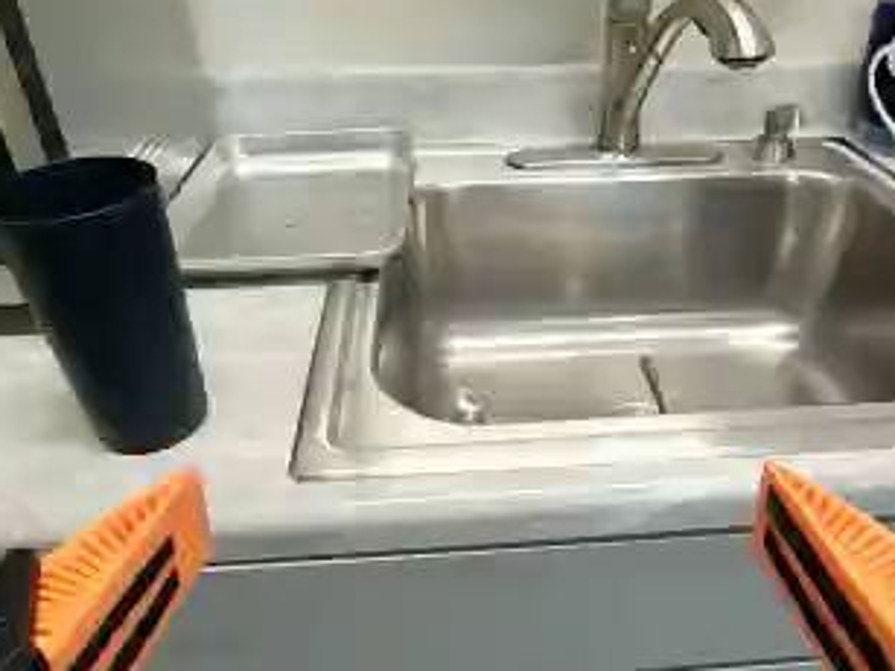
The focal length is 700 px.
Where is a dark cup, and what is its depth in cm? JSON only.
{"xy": [83, 231], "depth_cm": 34.8}
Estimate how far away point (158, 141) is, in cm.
65.6
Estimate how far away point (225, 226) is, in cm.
69.0
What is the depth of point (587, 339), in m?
0.860
